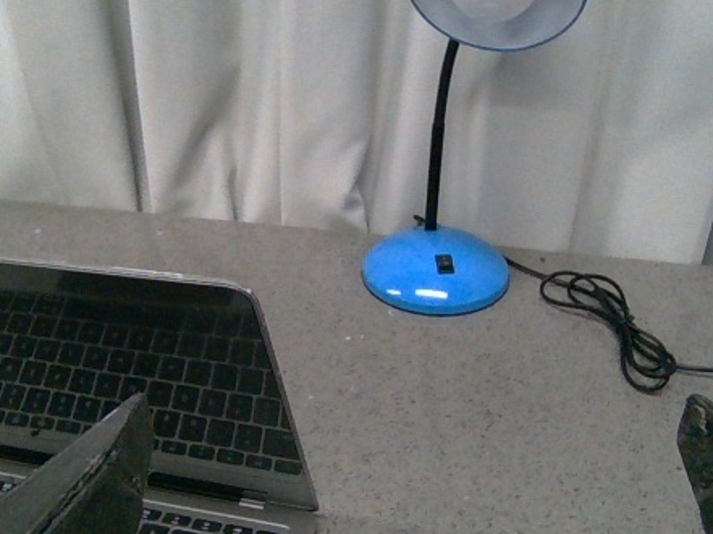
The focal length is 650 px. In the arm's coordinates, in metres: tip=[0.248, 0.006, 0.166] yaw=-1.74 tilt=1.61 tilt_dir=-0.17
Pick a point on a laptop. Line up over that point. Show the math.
Laptop: pixel (2, 413)
Where the gripper would land: below the image
Error right in the image: about -0.208 m
Error up in the image: about 0.197 m
Image right, in the arm's axes = (cos(yaw), sin(yaw)) = (cos(-1.74), sin(-1.74)) = (-0.168, -0.986)
Image up, in the arm's axes = (-sin(yaw), cos(yaw)) = (0.986, -0.168)
Move = error right * image right + error up * image up = -0.208 * (-0.168, -0.986) + 0.197 * (0.986, -0.168) = (0.229, 0.172) m
Goal = tip + move = (0.248, 0.006) + (0.229, 0.172) = (0.477, 0.178) m
Distance to move = sqrt(0.229^2 + 0.172^2) = 0.286 m
Lined up already (within 0.02 m)? 0.286 >= 0.02, so no
